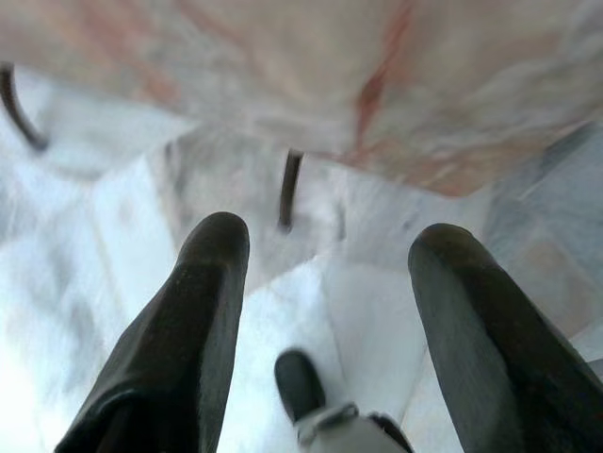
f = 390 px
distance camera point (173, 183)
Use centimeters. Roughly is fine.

68

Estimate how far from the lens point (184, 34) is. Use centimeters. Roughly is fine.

28

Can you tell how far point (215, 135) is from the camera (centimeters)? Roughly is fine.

69

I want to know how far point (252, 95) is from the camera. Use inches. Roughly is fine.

13

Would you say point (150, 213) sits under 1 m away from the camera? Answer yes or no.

yes

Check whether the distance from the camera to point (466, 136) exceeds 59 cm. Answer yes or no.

no

